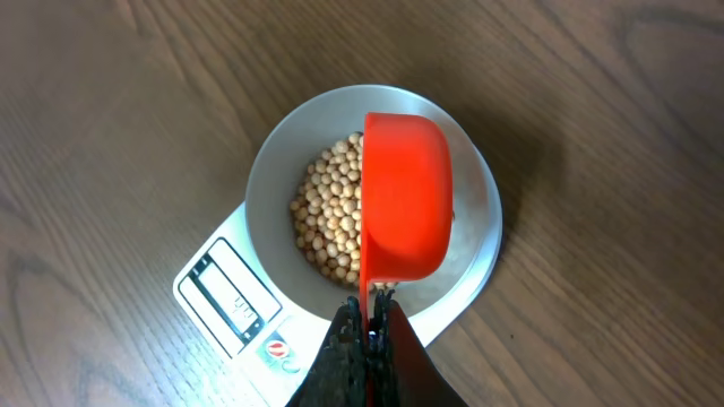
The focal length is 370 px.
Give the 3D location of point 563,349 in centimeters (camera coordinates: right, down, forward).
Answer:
(12.9, 9.4, 22.9)

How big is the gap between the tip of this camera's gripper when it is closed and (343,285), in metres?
0.118

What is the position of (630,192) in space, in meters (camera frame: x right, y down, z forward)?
(0.175, -0.006, 0.234)

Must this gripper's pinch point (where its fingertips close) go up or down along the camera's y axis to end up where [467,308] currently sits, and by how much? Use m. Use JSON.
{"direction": "down", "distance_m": 0.036}

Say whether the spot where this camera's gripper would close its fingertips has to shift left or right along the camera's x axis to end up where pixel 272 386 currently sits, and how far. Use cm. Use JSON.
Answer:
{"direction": "left", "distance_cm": 5.7}

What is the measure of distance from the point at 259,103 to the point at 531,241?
8.77 inches

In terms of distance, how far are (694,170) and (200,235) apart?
0.341 meters

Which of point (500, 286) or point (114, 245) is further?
point (114, 245)

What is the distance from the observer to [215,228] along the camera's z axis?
0.283 m

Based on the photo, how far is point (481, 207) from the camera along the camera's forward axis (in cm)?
16.9

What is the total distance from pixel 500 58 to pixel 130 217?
12.25 inches

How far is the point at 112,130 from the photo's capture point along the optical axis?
1.020 feet

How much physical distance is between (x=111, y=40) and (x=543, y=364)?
42.7 centimetres

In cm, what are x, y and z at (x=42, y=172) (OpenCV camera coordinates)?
(-27.7, -2.6, 31.9)

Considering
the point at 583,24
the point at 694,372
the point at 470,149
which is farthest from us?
the point at 583,24

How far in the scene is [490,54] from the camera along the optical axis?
0.855ft

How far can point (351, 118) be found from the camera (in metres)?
0.206

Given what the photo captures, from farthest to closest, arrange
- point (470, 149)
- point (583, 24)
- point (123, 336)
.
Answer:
point (123, 336), point (583, 24), point (470, 149)

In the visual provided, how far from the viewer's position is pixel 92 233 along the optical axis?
11.90 inches

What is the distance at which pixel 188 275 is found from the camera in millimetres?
263

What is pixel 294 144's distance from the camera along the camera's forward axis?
205 millimetres

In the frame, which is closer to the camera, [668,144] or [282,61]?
[668,144]

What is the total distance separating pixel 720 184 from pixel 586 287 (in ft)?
0.336

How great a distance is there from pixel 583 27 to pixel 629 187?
11.4 cm

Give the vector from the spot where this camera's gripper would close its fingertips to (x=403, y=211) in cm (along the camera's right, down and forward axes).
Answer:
(1.2, -3.2, 0.5)

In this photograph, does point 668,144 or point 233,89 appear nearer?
point 668,144

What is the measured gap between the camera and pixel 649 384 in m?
0.219
